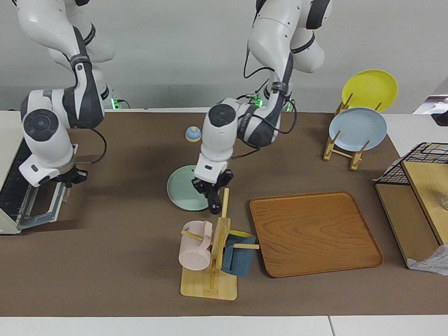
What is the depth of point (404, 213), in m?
0.96
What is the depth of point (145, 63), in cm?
174.7
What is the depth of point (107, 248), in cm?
89.3
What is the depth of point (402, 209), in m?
0.97
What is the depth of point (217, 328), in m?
0.77
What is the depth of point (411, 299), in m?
0.82
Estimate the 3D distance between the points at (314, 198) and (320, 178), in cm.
9.8
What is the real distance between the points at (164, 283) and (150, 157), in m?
0.47
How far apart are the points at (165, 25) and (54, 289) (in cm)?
136.4
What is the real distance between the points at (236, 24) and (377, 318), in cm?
144.6
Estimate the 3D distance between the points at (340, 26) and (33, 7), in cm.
160.4
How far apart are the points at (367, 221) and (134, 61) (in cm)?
145.2
